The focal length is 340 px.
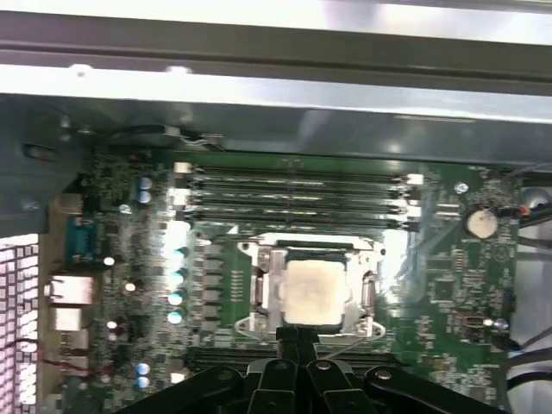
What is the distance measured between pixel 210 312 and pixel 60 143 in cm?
13.7

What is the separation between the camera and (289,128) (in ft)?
0.560

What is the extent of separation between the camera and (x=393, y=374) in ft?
0.355

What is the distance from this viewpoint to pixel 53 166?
16.3 cm

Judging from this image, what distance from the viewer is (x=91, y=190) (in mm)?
232

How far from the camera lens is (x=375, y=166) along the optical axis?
23.5 centimetres

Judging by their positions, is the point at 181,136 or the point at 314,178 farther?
the point at 314,178

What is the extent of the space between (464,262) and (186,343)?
0.204 meters

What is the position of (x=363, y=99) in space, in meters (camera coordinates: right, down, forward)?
(0.021, -0.027, 0.083)

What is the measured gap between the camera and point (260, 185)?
0.767ft

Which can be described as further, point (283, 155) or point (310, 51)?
point (283, 155)

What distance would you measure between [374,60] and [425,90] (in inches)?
0.58

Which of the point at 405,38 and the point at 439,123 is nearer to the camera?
the point at 405,38

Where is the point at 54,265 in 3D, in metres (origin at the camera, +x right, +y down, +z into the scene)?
(-0.138, 0.034, 0.210)

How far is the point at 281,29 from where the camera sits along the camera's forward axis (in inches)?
3.18

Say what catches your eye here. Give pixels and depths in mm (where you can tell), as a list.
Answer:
- coin battery (479,221): 233 mm
- cpu (312,289): 230 mm
- case wall (259,113)

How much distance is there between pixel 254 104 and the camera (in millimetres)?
84

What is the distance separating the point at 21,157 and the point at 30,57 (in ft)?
0.256
